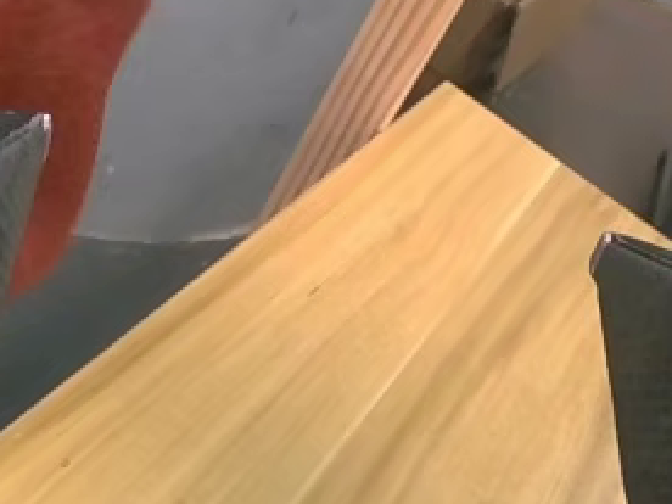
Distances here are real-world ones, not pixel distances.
What is the distance between the point at [519, 140] and the point at [451, 415], measured point to point?
=> 24.1 cm
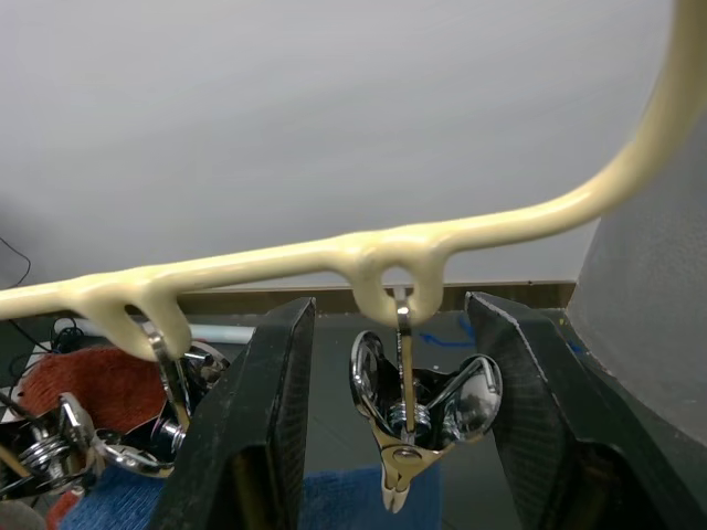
What is the distance between the empty metal clip at [414, 413] and the point at [246, 368], measured point to point?
=> 4.0 cm
